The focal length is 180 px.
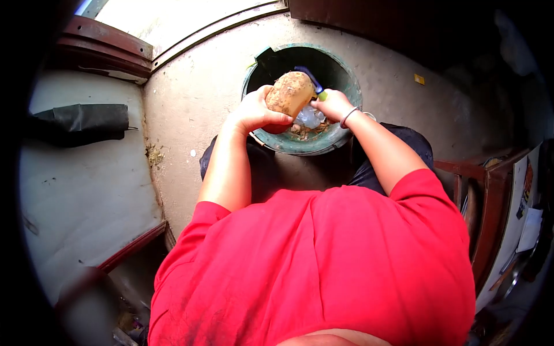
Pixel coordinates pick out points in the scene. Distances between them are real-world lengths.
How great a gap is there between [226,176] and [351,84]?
17.36 inches

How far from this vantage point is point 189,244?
0.20 meters

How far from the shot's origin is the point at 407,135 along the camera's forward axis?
33.3cm

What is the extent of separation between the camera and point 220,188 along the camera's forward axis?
26.9 cm

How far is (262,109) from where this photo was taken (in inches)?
11.82

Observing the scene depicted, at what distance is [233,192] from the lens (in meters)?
0.28

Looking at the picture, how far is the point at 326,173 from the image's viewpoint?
2.645ft

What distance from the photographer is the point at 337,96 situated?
1.186 ft

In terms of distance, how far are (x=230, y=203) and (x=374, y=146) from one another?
27.3 cm

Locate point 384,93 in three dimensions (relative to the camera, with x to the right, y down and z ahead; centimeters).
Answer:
(46.3, -42.4, 71.6)

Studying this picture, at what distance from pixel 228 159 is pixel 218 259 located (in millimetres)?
164

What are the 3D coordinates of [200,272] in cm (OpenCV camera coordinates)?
(-10.0, 10.3, 15.8)

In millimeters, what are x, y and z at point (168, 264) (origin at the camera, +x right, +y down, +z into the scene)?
(-160, 111, 171)

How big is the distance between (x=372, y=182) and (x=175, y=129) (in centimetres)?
97.5

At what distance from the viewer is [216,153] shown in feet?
0.94

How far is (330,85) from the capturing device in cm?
63.6

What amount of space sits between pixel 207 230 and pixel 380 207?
23.1cm
